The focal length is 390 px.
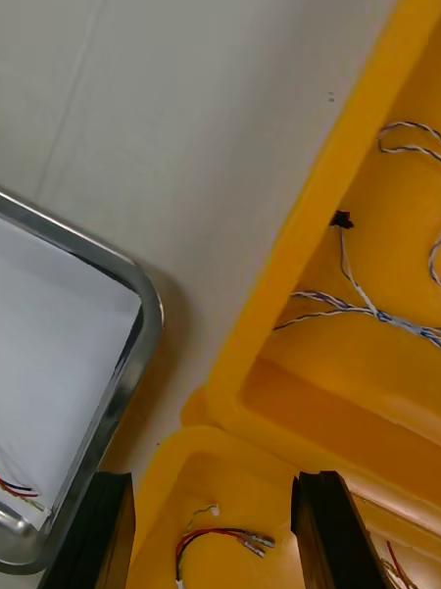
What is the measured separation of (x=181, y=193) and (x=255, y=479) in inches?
7.82

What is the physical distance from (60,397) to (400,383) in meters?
0.23

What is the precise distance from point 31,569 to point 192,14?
0.38 metres

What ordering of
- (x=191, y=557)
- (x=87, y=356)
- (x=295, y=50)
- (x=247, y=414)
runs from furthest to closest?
(x=191, y=557)
(x=87, y=356)
(x=295, y=50)
(x=247, y=414)

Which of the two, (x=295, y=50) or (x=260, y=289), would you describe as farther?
(x=295, y=50)

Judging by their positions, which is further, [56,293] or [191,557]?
[191,557]

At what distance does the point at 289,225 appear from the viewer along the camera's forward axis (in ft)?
0.55

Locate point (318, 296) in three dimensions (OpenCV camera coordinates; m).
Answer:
(0.059, 0.001, 0.234)

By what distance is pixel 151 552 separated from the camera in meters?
0.29

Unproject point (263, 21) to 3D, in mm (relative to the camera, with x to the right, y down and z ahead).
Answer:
(23, -149, 208)

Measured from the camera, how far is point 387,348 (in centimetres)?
23.7

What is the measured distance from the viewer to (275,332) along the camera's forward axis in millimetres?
243

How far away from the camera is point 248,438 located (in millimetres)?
190

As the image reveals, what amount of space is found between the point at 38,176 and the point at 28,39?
78 mm

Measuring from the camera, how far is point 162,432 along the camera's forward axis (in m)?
0.27

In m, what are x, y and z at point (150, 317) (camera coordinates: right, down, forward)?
(-0.040, 0.013, 0.219)

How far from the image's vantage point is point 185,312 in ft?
0.82

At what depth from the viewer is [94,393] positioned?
26.8cm

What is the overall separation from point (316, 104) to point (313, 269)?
93 millimetres

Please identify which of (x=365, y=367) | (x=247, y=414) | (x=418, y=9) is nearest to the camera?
(x=418, y=9)

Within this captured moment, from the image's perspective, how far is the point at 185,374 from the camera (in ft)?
0.85

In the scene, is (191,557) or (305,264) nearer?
(305,264)

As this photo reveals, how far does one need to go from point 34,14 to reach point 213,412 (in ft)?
0.81
